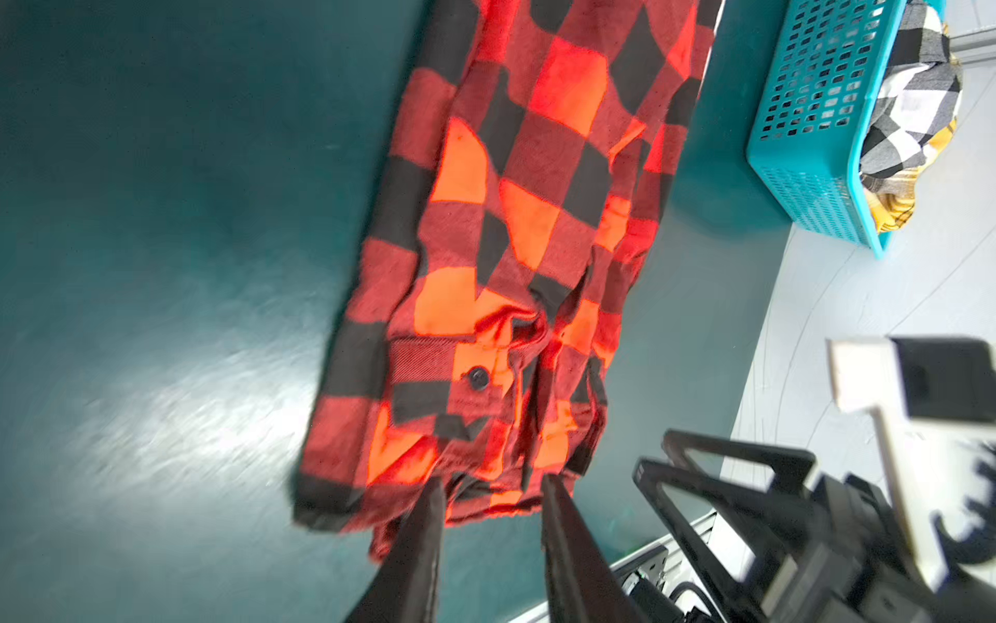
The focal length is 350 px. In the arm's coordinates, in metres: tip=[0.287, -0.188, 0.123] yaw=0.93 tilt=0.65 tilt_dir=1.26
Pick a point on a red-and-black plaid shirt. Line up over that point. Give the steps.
Red-and-black plaid shirt: pixel (512, 216)
Where the gripper would land: (365, 362)
Offset right in the image ≈ 0.087 m
Offset up in the image ≈ 0.066 m
Image right, in the arm's axes = (cos(yaw), sin(yaw)) = (cos(0.93), sin(0.93)) = (0.598, 0.802)
Image up, in the arm's axes = (-sin(yaw), cos(yaw)) = (-0.802, 0.598)
Move = offset right * image right + offset up * image up = 0.087 * (0.598, 0.802) + 0.066 * (-0.802, 0.598) = (-0.001, 0.109) m
Goal = tip + move = (0.287, -0.188) + (-0.001, 0.109) = (0.286, -0.079) m
Distance to move = sqrt((-0.001)^2 + 0.109^2) = 0.109 m
Lined up before moving (within 0.02 m)? 0.109 >= 0.02, so no
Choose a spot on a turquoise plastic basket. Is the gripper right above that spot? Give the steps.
Turquoise plastic basket: pixel (808, 135)
Where the gripper would land: (365, 362)
Offset right in the image ≈ 0.425 m
Offset up in the image ≈ 0.131 m
Image right, in the arm's axes = (cos(yaw), sin(yaw)) = (cos(0.93), sin(0.93)) = (0.598, 0.802)
Image up, in the arm's axes = (-sin(yaw), cos(yaw)) = (-0.802, 0.598)
Move = offset right * image right + offset up * image up = 0.425 * (0.598, 0.802) + 0.131 * (-0.802, 0.598) = (0.149, 0.419) m
Goal = tip + move = (0.287, -0.188) + (0.149, 0.419) = (0.436, 0.231) m
Distance to move = sqrt(0.149^2 + 0.419^2) = 0.445 m
Lined up (within 0.02 m)? 0.445 >= 0.02, so no
